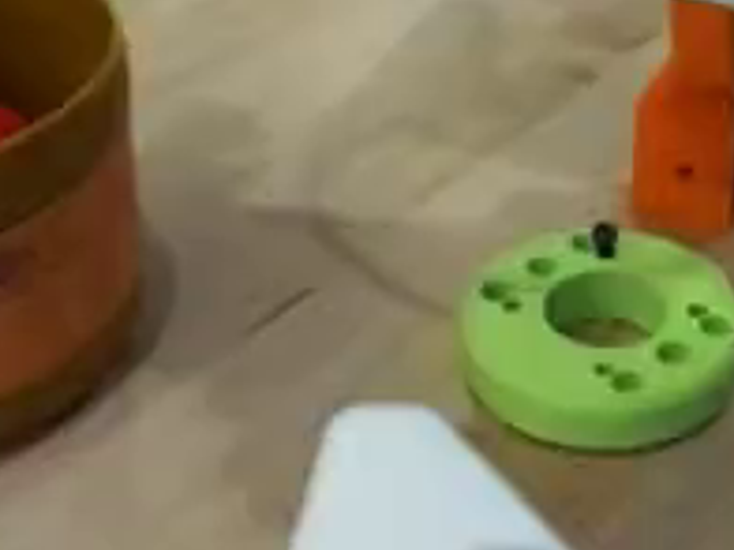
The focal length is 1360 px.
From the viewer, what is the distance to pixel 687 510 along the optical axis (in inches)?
14.80

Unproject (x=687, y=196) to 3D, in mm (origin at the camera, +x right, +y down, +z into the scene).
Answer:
(113, -28, 474)

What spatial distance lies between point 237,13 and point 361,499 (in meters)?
0.51

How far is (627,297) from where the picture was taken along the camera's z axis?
430 mm

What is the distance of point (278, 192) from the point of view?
0.52 metres

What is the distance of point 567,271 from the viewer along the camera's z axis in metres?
0.43

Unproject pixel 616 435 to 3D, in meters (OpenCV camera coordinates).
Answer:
(0.071, 0.047, 0.388)

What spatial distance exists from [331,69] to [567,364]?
0.772ft

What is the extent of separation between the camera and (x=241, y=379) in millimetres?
437

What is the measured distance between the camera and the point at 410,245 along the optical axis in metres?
0.49

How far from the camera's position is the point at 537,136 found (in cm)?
53.7

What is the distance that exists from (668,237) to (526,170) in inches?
2.65

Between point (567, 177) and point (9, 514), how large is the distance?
0.23 m

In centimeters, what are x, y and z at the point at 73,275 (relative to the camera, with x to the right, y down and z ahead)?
(-7.7, 0.0, 40.0)

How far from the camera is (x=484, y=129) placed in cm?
54.5

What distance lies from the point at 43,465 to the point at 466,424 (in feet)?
0.39

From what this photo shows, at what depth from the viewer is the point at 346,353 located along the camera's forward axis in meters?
0.44
